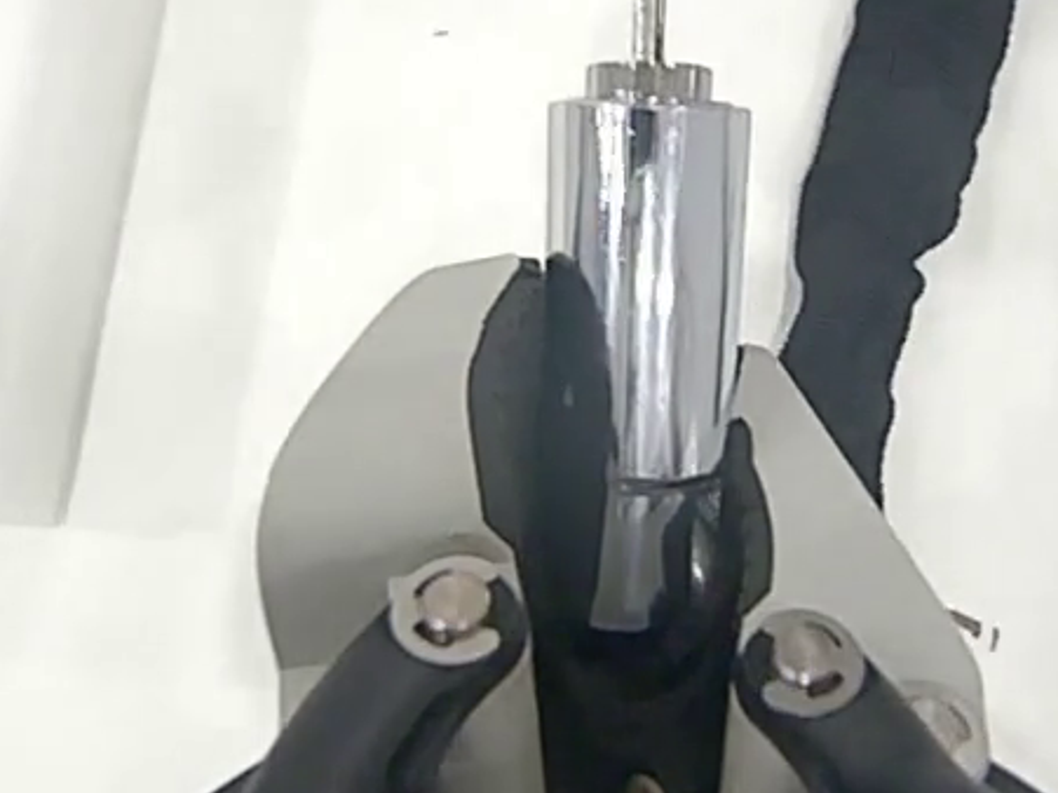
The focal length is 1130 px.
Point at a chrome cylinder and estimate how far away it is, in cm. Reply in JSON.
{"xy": [643, 158], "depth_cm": 11.0}
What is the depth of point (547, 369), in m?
0.12
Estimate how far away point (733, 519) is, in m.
0.12
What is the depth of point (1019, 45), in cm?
25.3
